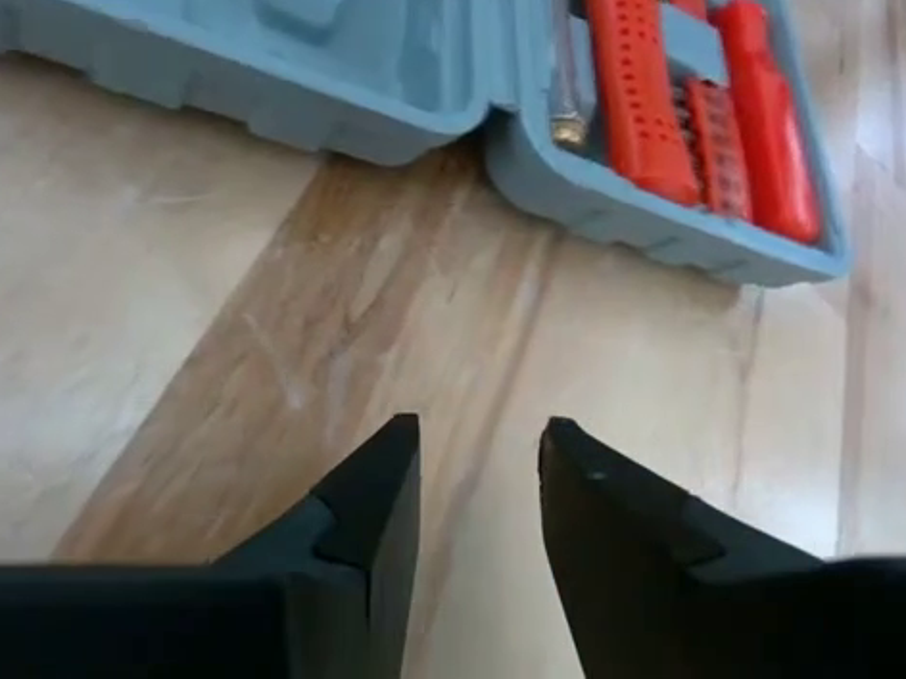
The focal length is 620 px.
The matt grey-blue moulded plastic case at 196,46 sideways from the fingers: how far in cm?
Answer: Left: 4.8 cm.
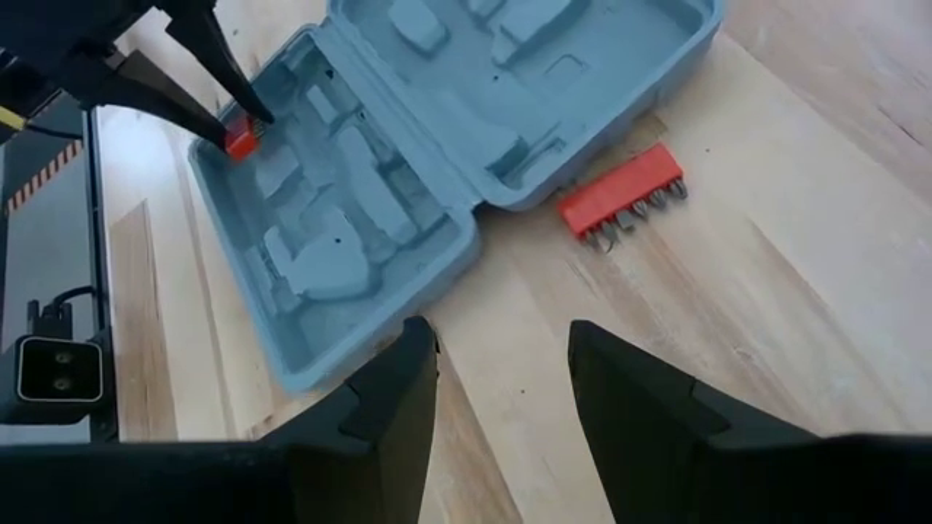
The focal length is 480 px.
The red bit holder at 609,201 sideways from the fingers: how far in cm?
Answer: Right: 5.0 cm.
